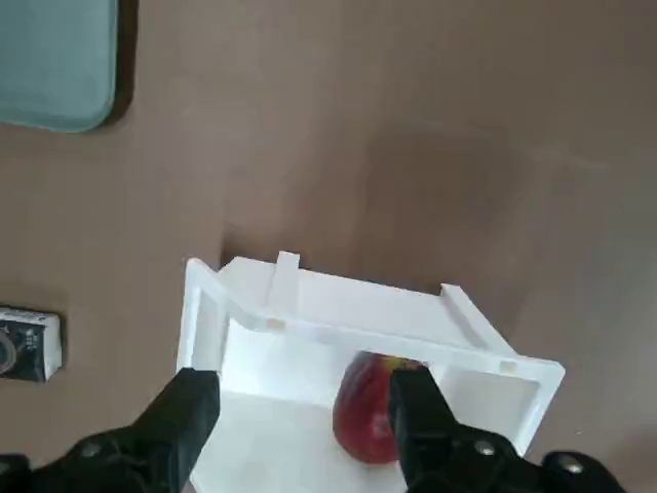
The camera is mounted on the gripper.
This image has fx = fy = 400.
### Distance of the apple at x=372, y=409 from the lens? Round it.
roughly 29 cm

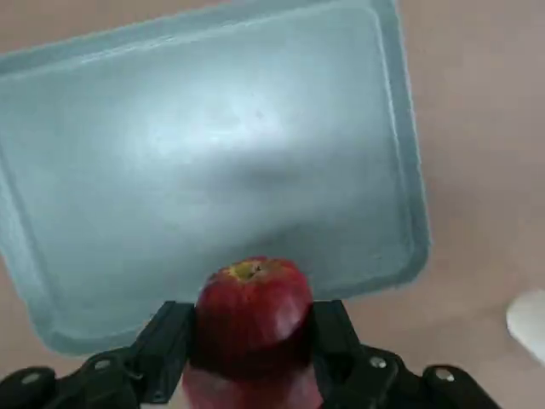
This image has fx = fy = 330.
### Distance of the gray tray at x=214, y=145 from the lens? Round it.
roughly 27 cm

